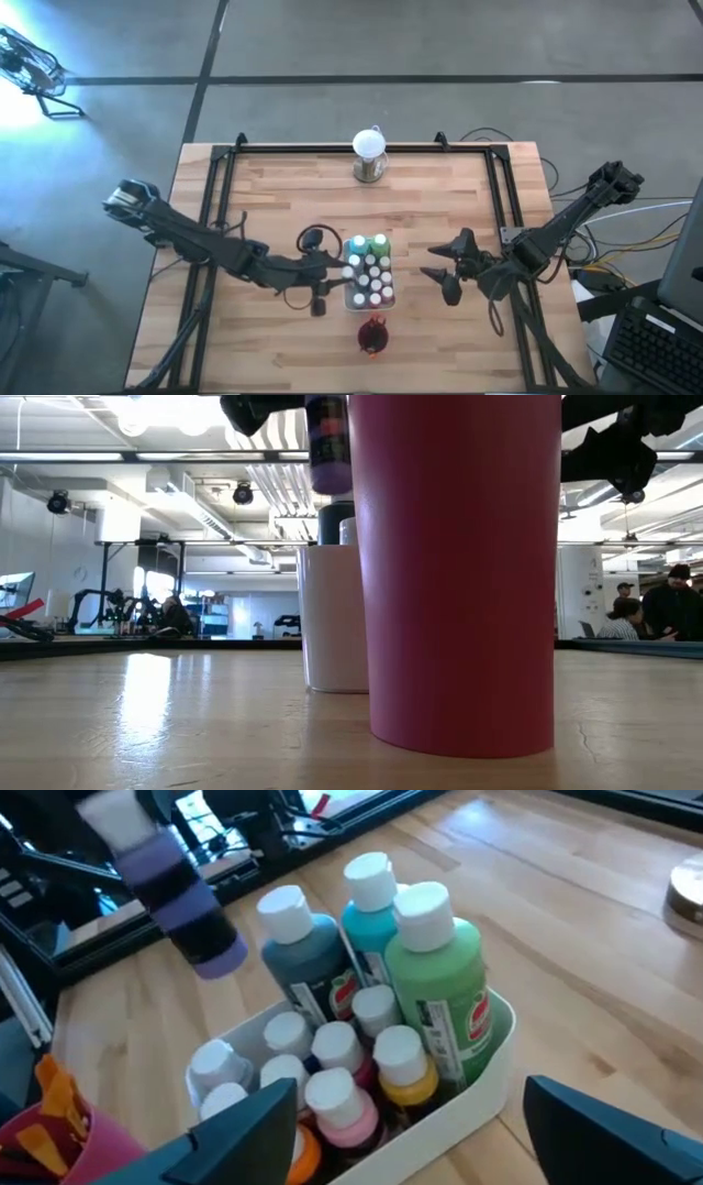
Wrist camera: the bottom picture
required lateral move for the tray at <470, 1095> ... Right.
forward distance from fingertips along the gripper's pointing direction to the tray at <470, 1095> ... 13.2 centimeters.
